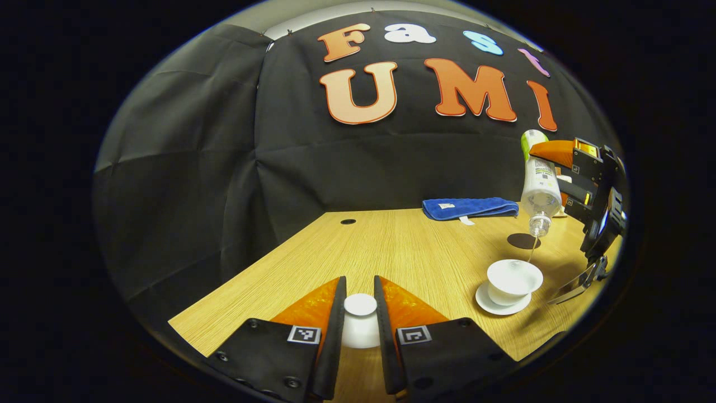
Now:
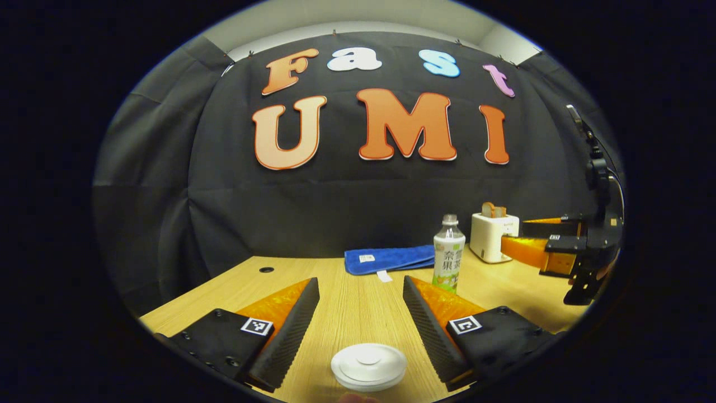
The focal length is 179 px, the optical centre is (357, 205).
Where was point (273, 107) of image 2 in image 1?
[342, 71]
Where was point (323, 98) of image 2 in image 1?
[393, 63]
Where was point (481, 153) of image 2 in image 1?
[535, 119]
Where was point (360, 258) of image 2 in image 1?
[440, 206]
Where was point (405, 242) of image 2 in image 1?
[477, 195]
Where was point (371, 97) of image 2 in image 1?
[438, 65]
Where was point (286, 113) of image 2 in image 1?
[356, 76]
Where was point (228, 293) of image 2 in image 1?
[318, 246]
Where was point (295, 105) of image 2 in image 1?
[366, 69]
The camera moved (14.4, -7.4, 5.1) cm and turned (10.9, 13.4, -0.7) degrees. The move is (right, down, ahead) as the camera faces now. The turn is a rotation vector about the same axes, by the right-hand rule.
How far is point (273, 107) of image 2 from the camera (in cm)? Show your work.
In image 1: (342, 71)
Lens distortion: too large to triangulate
Depth by eye ≈ 56.3 cm
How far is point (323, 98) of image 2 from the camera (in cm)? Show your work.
In image 1: (393, 63)
Lens distortion: too large to triangulate
Depth by eye ≈ 56.1 cm
